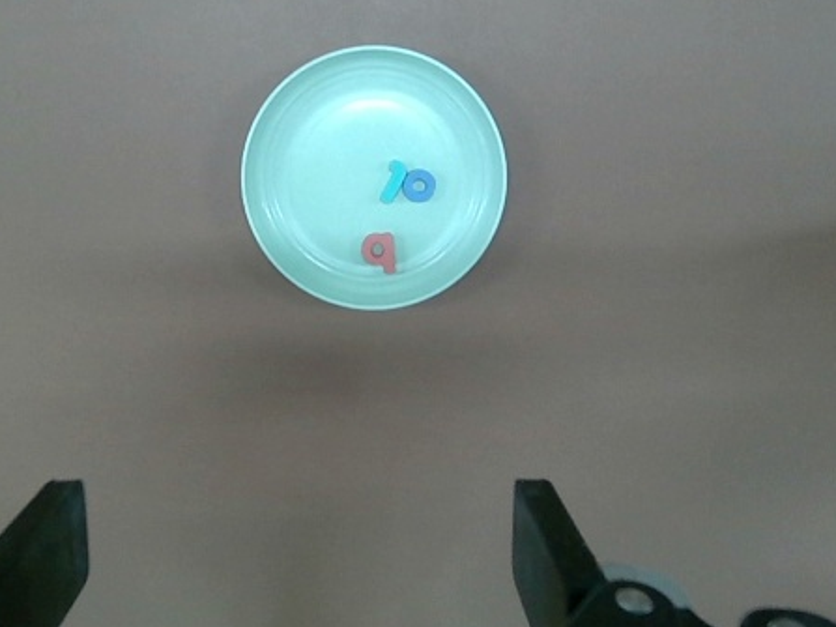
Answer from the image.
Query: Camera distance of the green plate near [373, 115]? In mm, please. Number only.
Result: 552
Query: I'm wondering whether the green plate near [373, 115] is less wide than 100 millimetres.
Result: no
